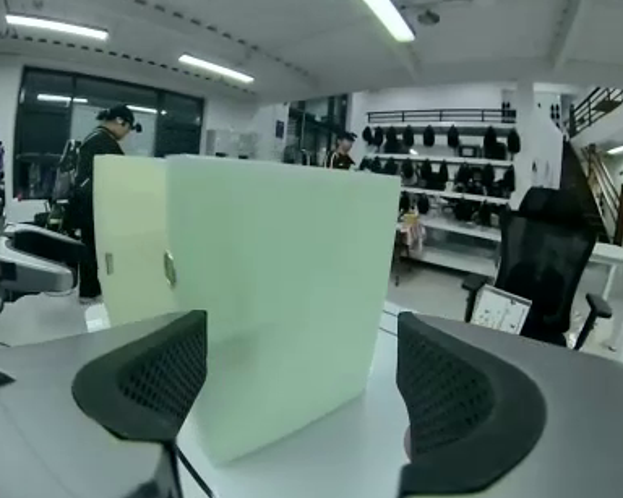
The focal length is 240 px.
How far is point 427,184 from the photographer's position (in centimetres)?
281.3

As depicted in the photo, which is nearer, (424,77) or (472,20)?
(472,20)

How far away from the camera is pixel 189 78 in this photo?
11.782 feet

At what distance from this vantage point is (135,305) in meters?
0.355

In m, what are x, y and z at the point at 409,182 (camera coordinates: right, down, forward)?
(1.261, -0.810, 2.927)

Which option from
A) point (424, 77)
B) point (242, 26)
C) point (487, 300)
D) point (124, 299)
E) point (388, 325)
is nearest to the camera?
point (124, 299)

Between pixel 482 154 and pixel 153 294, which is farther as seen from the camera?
pixel 482 154

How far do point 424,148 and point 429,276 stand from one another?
1567 mm

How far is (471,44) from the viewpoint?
2.015 metres

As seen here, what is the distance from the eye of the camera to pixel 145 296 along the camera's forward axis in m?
0.361

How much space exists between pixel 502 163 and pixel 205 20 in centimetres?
380.1

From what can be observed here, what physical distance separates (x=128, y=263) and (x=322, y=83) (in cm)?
459.9

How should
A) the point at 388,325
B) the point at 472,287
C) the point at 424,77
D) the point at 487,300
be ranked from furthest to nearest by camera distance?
the point at 424,77
the point at 472,287
the point at 388,325
the point at 487,300

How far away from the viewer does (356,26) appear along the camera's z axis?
203.9 centimetres

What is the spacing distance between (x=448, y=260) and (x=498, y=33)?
2.773 meters

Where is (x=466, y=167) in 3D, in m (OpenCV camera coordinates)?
(1.804, -0.862, 2.459)

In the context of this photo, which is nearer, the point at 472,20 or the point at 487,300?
the point at 487,300

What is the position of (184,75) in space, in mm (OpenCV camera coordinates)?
(-2415, -3132, 3496)

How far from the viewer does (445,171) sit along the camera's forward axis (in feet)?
8.496

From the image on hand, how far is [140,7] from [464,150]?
4.052 meters

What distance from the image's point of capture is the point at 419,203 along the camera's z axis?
2839mm

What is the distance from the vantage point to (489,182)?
2325 millimetres

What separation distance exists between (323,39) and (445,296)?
333.7 cm
